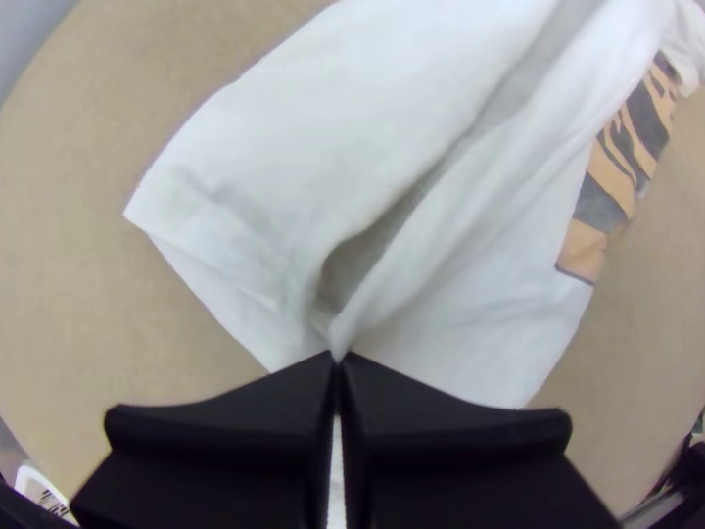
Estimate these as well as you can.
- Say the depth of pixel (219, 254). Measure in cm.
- I'd estimate 16.2cm.
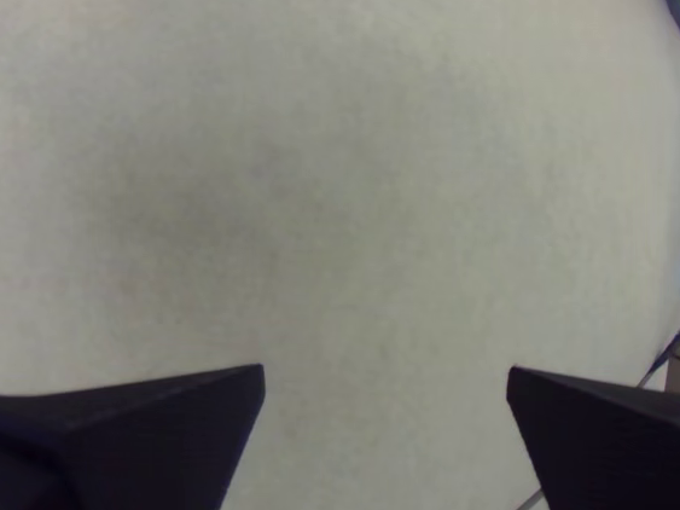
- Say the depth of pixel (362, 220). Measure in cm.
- I'd estimate 21.6cm.
